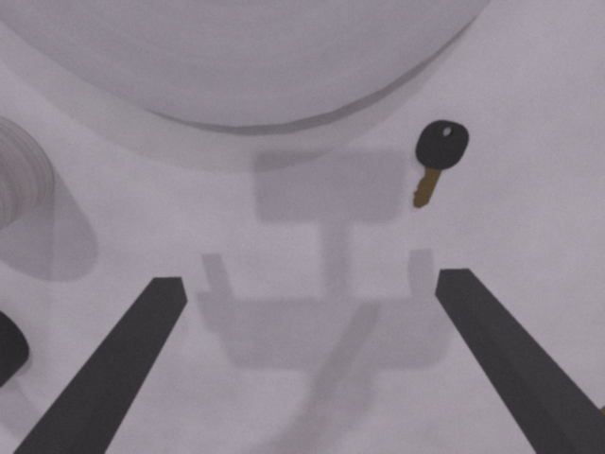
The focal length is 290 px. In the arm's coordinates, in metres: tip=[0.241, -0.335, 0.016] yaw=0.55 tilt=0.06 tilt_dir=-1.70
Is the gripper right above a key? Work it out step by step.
Key: at (438, 155)
Spot straight below the gripper: (311, 234)
Offset right in the image ≈ 0.055 m
Offset up in the image ≈ 0.040 m
Image right, in the arm's axes = (cos(yaw), sin(yaw)) = (cos(0.55), sin(0.55)) = (0.853, 0.523)
Image up, in the arm's axes = (-sin(yaw), cos(yaw)) = (-0.523, 0.853)
Move = offset right · image right + offset up · image up = 0.055 · (0.853, 0.523) + 0.040 · (-0.523, 0.853) = (0.026, 0.063) m
Goal = tip + move = (0.241, -0.335) + (0.026, 0.063) = (0.267, -0.272) m
Length of the move = √(0.026² + 0.063²) = 0.068 m
Lined up (within 0.02 m)? 0.068 ≥ 0.02, so no
